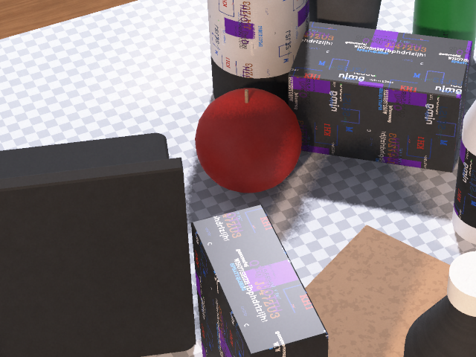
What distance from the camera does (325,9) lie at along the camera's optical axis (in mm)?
918

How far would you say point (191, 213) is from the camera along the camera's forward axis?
2.795ft

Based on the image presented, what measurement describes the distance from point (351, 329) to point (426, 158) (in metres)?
0.183

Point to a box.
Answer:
(380, 94)

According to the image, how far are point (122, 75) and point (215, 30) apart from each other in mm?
116

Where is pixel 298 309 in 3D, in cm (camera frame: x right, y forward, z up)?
(2.9, 56.7, -6.2)

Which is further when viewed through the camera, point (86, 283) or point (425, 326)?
point (86, 283)

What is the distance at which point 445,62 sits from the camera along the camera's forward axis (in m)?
0.857

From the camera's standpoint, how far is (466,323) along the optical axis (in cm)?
55.9

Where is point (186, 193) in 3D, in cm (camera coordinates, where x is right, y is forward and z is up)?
(-3.7, 86.8, -1.0)

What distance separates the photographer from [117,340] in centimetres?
73.3

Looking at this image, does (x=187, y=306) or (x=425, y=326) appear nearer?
(x=425, y=326)

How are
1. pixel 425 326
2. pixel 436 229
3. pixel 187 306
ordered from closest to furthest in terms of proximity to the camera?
pixel 425 326 < pixel 187 306 < pixel 436 229

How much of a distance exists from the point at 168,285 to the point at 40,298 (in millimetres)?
73

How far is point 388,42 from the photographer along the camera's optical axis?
2.878ft

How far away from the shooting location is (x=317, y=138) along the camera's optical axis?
34.85 inches

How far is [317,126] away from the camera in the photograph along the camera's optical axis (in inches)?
34.56

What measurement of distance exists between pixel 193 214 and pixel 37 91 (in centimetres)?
19.6
